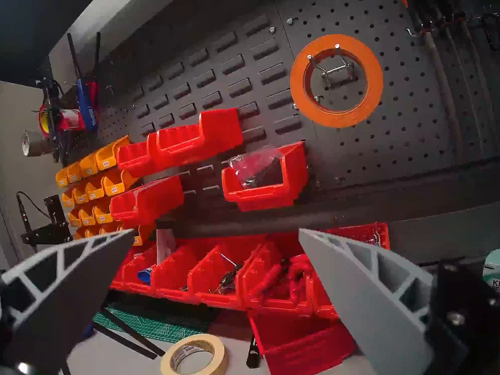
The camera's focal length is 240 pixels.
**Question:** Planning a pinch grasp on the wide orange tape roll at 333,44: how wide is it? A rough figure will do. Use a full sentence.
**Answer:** The estimated width of the wide orange tape roll at 333,44 is 11 cm.

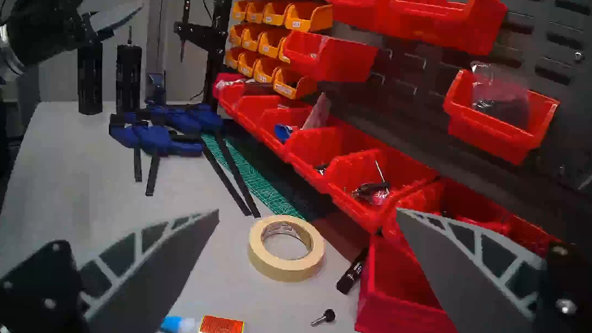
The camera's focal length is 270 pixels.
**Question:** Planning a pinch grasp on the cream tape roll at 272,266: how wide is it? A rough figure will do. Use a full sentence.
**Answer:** The estimated width of the cream tape roll at 272,266 is 11 cm.

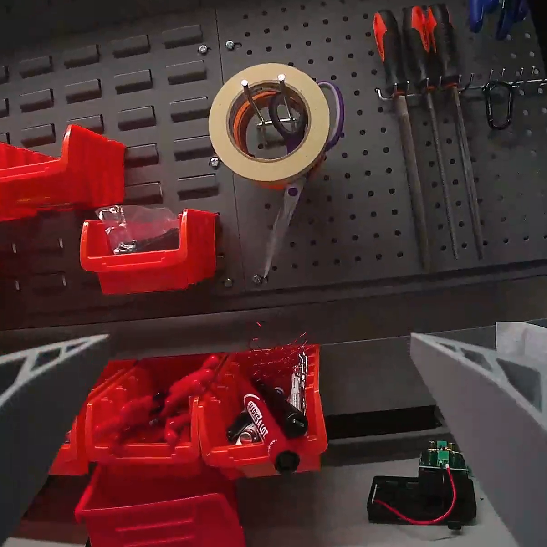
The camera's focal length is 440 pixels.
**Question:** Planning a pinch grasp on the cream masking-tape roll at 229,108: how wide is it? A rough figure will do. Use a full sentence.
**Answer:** The estimated width of the cream masking-tape roll at 229,108 is 12 cm.

